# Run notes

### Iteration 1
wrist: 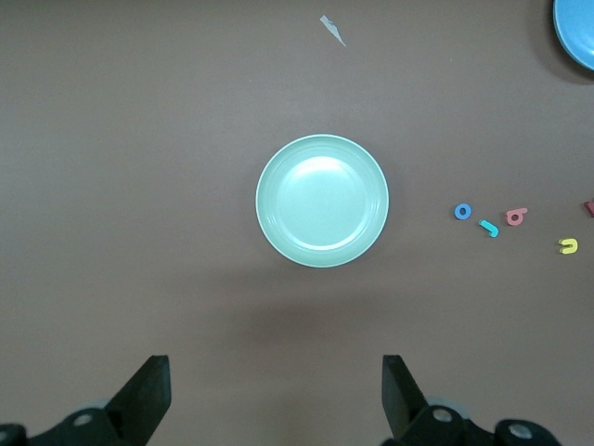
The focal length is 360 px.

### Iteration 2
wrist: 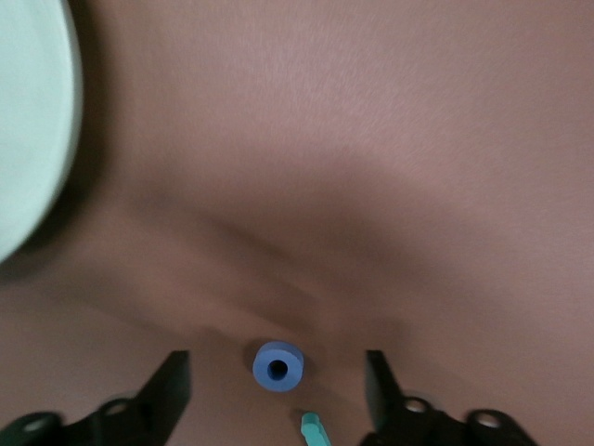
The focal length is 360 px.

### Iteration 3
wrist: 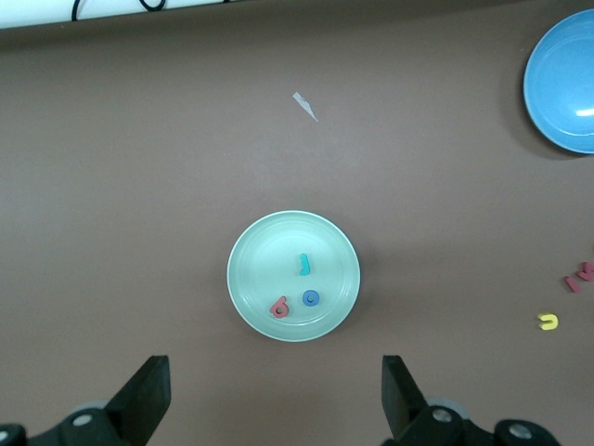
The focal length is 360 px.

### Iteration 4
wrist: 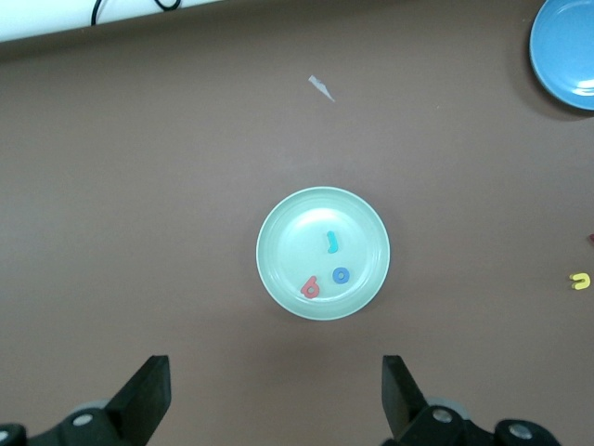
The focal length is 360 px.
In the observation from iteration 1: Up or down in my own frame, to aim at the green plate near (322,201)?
Up
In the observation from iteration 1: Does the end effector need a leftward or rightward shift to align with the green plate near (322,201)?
Right
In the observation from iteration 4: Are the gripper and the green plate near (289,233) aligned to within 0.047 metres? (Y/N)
Y
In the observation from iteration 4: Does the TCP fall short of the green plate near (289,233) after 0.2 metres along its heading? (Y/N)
Y
